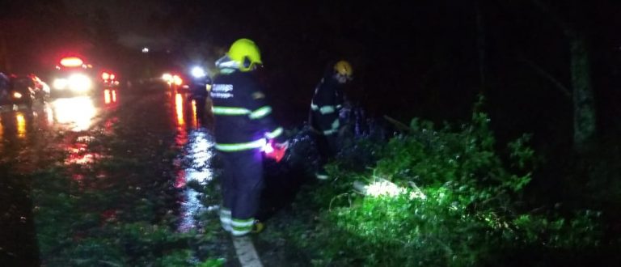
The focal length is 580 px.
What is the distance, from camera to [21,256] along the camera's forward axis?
5.22 meters

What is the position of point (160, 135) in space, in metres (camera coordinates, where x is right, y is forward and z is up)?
(-3.47, 13.38, -0.05)

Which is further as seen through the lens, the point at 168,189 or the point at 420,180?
the point at 168,189

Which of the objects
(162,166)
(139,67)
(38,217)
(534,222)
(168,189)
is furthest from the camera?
(139,67)

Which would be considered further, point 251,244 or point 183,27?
point 183,27

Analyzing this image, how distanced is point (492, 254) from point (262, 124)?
2.40m

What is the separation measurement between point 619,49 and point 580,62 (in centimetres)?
205

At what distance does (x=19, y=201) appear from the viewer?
7207 millimetres

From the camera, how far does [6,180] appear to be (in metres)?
8.39

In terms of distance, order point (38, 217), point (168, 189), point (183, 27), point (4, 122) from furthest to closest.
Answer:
point (183, 27)
point (4, 122)
point (168, 189)
point (38, 217)

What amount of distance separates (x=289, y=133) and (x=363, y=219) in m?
5.69

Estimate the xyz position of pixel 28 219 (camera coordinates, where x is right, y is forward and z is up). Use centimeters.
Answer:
(-312, 640, -95)

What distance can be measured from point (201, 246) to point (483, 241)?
8.67 feet

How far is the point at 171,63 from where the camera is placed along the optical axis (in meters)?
42.3

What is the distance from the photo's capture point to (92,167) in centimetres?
952

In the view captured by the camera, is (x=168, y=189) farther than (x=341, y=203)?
Yes

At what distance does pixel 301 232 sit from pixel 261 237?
408mm

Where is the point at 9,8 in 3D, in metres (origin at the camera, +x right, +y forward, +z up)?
(-16.04, 30.80, 6.65)

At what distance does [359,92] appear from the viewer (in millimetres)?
14039

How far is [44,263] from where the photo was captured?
5109mm

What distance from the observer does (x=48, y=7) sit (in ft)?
119

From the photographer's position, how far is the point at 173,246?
18.6 ft

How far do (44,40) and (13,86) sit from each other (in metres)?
22.5
